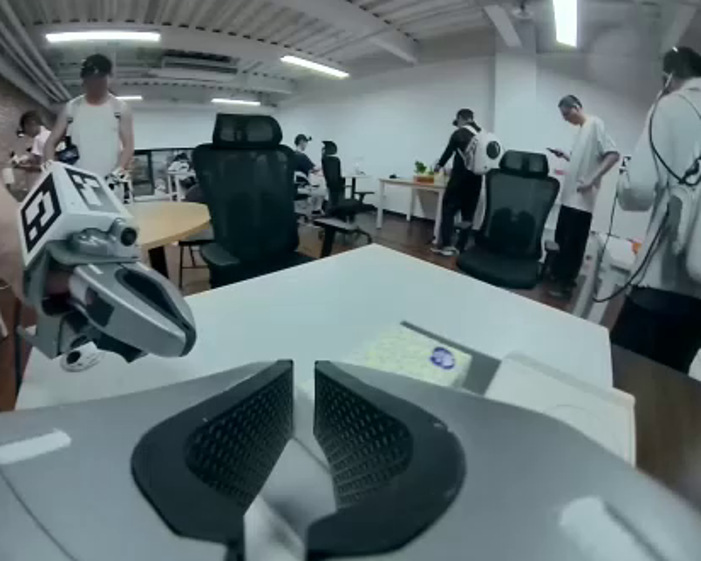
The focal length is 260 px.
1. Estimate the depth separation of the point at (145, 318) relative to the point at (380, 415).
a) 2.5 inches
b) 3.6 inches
a
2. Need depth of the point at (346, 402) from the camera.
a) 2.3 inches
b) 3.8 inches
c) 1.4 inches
b
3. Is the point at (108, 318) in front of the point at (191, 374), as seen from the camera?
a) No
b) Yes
b
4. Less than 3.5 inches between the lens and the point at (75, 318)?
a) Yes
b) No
b
